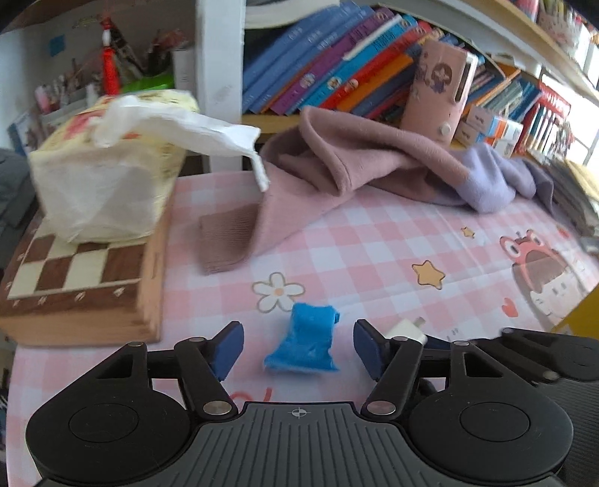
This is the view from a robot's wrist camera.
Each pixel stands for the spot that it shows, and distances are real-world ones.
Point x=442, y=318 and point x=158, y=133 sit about 24 cm from each other.
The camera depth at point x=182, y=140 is 13 cm.
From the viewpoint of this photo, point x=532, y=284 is 25 cm away.
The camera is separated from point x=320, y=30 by 28 cm.
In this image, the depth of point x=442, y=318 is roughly 21 cm.
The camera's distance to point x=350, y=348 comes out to 19 cm.
